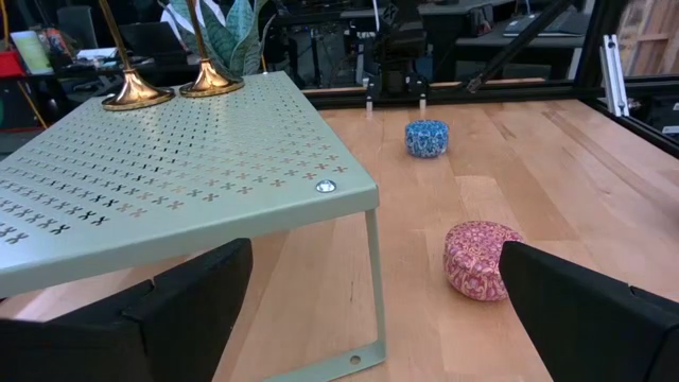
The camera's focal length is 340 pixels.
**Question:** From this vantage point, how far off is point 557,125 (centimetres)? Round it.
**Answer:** around 58 centimetres

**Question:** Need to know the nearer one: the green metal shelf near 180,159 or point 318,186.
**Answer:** point 318,186

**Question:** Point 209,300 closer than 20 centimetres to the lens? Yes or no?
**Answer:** yes

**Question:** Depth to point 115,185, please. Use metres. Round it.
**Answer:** around 0.19 metres

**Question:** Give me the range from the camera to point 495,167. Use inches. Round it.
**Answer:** around 18 inches

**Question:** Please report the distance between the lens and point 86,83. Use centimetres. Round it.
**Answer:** around 175 centimetres

